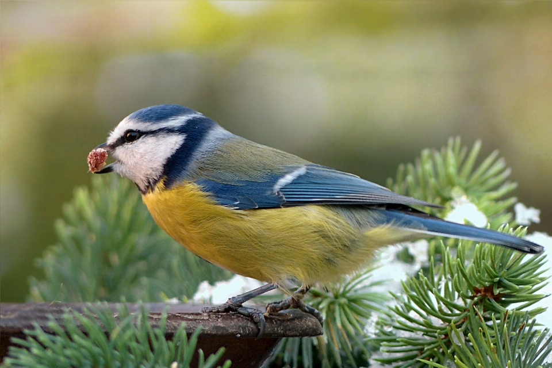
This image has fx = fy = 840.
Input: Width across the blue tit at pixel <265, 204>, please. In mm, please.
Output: Roughly 42 mm.
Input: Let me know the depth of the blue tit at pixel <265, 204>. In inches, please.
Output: It's 8.5 in away.
